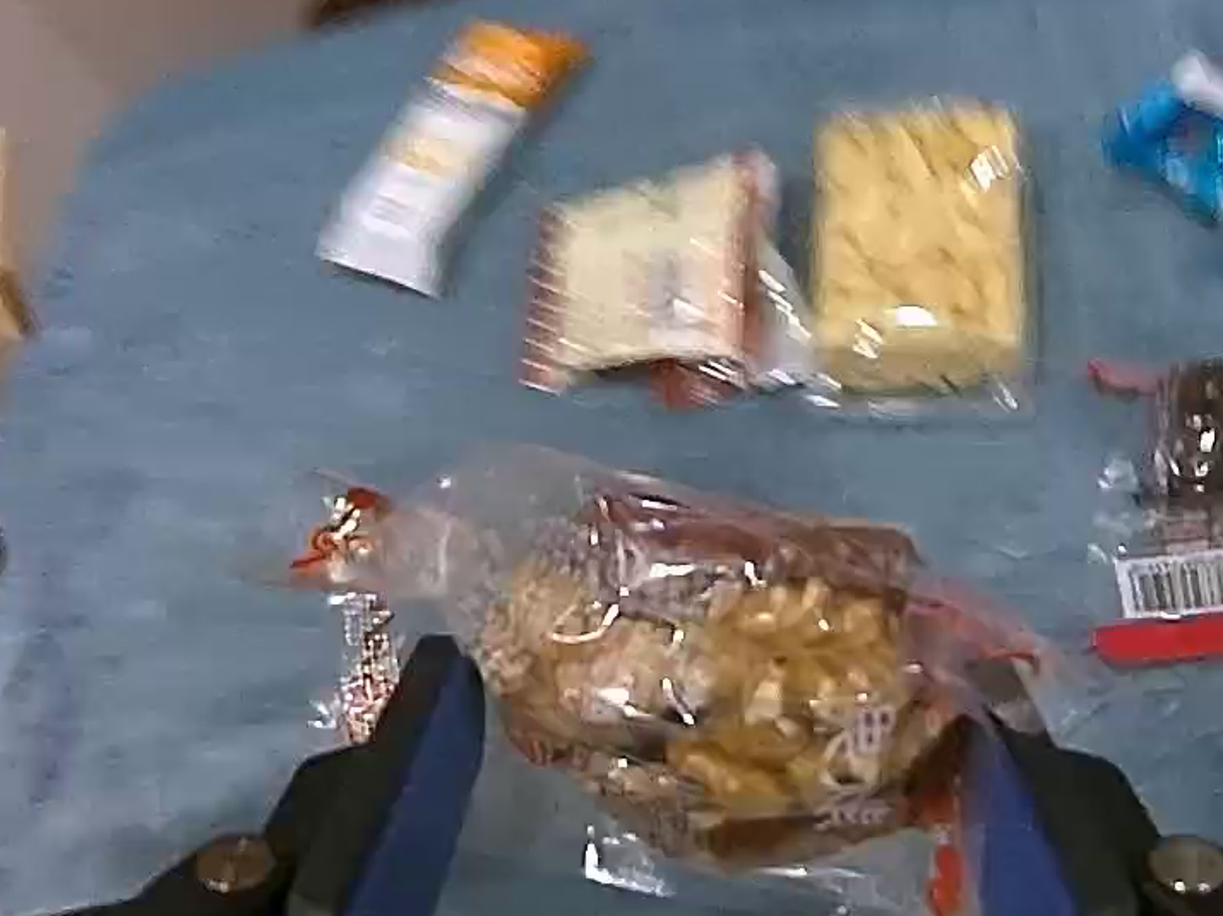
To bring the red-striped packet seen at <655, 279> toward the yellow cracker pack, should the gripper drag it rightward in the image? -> Yes.
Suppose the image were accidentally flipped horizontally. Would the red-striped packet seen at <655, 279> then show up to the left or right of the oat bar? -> Left.
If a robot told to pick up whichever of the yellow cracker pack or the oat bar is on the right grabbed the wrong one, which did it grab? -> The oat bar.
